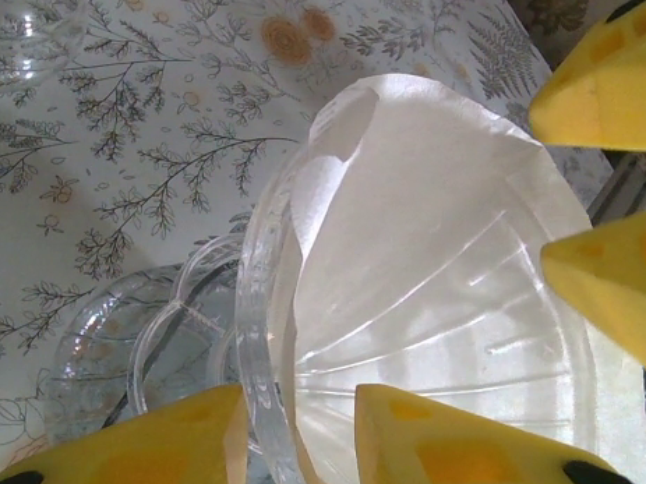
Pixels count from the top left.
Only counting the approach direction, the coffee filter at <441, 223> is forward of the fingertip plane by 2.5 inches.
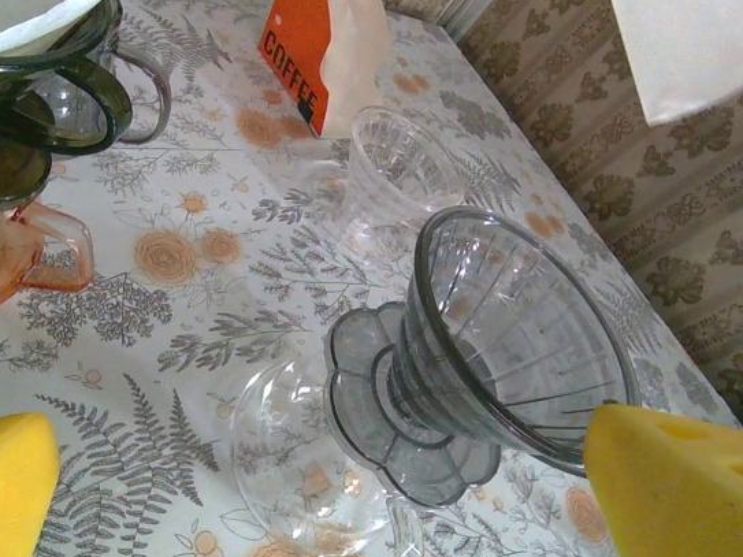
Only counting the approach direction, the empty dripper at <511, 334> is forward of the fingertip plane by 5.0 inches.
